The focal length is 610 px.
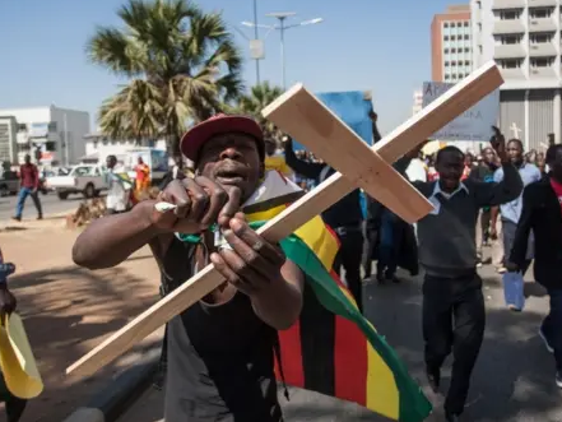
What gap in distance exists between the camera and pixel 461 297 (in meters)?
4.24

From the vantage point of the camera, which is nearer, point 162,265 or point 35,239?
point 162,265

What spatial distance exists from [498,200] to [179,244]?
3095mm

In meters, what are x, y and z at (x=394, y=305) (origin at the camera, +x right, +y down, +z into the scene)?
(1.33, 1.10, 7.16)

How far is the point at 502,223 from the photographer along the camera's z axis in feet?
25.9

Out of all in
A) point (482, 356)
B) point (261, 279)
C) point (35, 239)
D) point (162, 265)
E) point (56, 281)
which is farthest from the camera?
point (35, 239)

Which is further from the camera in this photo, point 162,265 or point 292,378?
point 292,378

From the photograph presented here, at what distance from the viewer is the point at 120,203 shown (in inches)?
511

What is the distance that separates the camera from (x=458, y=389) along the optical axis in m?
4.04

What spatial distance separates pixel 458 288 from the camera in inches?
167

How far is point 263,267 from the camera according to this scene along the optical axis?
4.15 feet

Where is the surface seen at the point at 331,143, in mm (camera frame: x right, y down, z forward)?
(97, -128, 1153)

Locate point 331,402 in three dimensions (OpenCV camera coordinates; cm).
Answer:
(38, 141, 453)

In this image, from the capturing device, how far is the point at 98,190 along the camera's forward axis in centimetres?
2879

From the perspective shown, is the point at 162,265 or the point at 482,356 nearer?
the point at 162,265

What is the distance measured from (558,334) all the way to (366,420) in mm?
1704

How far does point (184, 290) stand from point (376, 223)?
732 centimetres

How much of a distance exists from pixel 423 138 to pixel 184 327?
4.09ft

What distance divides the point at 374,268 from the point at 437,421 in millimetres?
5744

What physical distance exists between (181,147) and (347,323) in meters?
0.96

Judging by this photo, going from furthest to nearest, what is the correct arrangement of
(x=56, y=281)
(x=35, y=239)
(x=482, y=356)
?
1. (x=35, y=239)
2. (x=56, y=281)
3. (x=482, y=356)

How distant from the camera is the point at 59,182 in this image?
2812 cm

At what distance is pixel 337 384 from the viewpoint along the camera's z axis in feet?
8.60
